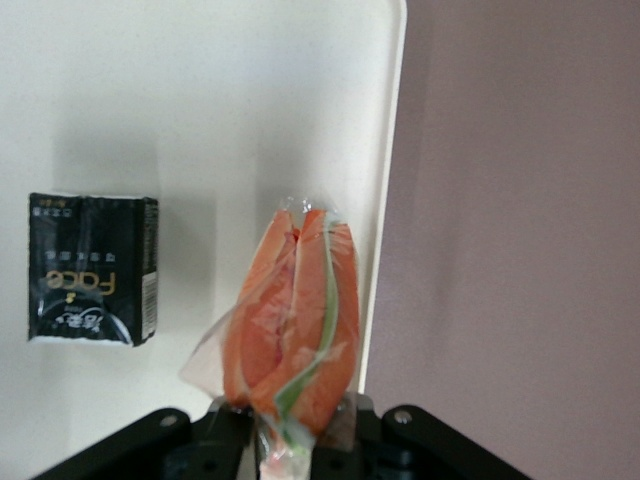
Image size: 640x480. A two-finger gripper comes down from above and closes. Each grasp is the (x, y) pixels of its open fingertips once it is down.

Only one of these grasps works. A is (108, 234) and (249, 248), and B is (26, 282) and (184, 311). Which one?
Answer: B

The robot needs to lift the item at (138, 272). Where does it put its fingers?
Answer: [[23, 321], [184, 335]]

